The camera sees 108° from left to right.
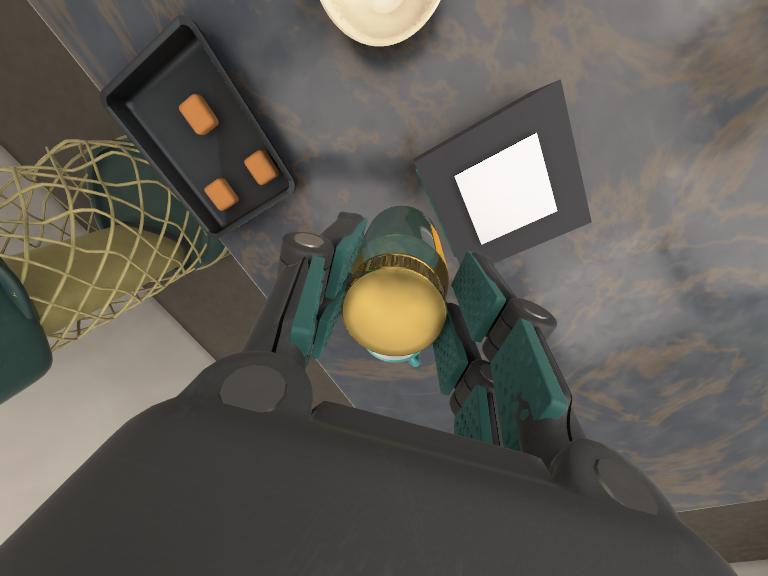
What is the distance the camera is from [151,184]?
3.488ft

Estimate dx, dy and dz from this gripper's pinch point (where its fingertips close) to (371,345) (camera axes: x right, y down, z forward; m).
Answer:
(-0.014, 0.026, 0.013)

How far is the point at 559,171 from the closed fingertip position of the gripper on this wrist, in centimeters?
24.9

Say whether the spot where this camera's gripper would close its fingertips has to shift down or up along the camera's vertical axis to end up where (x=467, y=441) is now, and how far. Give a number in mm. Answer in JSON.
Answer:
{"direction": "down", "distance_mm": 22}

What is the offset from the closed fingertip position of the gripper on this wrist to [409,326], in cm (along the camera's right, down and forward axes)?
(0.4, 1.5, 0.6)

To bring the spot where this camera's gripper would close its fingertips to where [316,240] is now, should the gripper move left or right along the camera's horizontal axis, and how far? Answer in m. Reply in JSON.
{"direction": "left", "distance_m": 0.029}

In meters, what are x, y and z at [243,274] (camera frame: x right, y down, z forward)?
(-0.743, -0.071, 1.468)

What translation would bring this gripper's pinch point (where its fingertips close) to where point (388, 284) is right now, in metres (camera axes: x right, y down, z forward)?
(-0.006, -0.005, -0.004)

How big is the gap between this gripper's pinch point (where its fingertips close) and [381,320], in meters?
0.016

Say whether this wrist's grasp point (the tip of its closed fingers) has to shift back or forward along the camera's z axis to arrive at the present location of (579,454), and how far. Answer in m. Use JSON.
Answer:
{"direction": "back", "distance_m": 0.084}

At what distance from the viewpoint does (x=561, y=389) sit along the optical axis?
0.197ft

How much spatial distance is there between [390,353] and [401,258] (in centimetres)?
5.0

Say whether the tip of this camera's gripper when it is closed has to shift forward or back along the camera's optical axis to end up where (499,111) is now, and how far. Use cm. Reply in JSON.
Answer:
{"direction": "forward", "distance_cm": 15.4}

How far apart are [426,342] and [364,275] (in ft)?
0.152

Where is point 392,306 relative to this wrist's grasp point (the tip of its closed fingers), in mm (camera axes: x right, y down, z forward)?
(-4, 5, 1)

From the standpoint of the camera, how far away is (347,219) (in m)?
0.117

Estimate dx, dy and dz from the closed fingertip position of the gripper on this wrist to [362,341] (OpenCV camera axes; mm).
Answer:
(-19, 24, 12)

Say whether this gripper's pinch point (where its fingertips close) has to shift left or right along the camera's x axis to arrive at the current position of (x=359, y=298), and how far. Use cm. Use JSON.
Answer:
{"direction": "left", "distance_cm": 1.9}

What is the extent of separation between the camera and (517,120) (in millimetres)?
257

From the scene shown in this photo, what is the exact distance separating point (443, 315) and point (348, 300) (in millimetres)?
45
